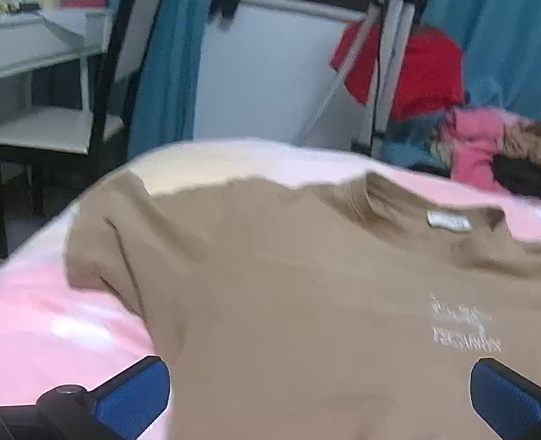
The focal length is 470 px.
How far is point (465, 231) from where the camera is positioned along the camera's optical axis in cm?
51.0

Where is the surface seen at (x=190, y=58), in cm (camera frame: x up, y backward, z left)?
(58.1, -160.9, 29.6)

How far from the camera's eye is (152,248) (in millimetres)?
369

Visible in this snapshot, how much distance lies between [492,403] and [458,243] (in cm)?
39.0

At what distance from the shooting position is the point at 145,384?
0.382 ft

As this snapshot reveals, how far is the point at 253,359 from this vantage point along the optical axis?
29.4 cm

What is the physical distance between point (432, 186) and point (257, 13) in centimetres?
126.1

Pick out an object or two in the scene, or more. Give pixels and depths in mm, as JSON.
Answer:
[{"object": "tan T-shirt", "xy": [317, 315], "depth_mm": 348}, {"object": "bed", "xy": [21, 333], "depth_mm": 283}]

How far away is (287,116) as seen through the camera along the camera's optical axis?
5.624ft

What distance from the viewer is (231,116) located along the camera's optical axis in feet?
5.755

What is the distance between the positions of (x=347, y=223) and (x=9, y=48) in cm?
108.0

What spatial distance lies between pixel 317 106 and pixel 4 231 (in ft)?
3.842

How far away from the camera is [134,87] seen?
1.487 meters

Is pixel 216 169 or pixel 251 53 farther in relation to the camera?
pixel 251 53

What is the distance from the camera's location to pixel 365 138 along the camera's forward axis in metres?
1.162

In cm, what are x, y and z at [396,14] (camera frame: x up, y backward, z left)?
(49.8, -102.5, -29.0)

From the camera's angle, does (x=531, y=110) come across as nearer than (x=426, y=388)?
No

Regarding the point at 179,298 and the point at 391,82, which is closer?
the point at 179,298
